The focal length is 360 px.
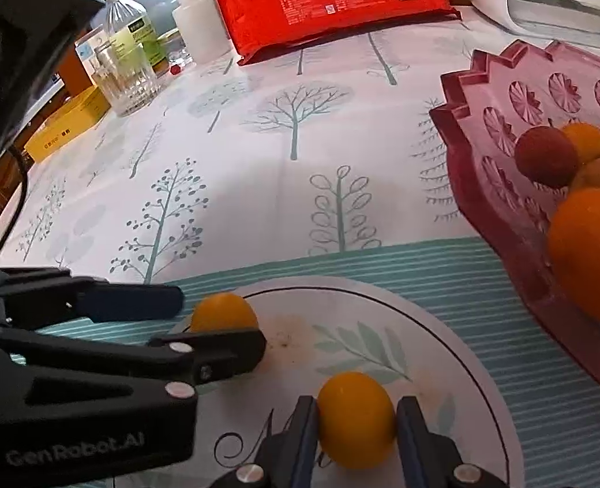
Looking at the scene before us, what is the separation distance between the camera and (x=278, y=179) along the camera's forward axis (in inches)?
9.29

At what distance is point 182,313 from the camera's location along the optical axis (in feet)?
0.62

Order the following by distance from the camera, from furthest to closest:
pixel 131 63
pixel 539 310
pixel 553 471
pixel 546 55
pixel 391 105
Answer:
pixel 131 63, pixel 391 105, pixel 546 55, pixel 553 471, pixel 539 310

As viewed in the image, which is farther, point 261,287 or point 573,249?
point 261,287

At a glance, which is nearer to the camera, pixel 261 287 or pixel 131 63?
pixel 261 287

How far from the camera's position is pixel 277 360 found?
0.16m

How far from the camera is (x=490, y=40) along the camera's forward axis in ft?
1.07

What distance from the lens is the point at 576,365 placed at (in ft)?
0.37

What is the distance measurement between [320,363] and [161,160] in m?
0.25

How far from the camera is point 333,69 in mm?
334

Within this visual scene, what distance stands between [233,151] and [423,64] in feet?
0.66

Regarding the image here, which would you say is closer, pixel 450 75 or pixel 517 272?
pixel 517 272

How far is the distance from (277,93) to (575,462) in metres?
0.36

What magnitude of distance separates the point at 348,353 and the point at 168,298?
0.313 feet

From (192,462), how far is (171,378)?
0.240ft

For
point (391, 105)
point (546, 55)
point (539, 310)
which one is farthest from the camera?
point (391, 105)

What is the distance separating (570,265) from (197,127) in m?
0.33

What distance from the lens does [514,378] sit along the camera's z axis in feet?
0.39

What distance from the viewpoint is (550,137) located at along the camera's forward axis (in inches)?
5.10

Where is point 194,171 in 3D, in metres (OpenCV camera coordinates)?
(-0.086, -0.061, 0.276)

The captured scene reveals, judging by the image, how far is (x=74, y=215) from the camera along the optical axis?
12.38 inches

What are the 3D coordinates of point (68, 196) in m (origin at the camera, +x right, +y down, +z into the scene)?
(-0.276, -0.070, 0.352)

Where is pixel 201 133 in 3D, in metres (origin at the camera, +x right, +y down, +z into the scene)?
(-0.094, -0.106, 0.315)
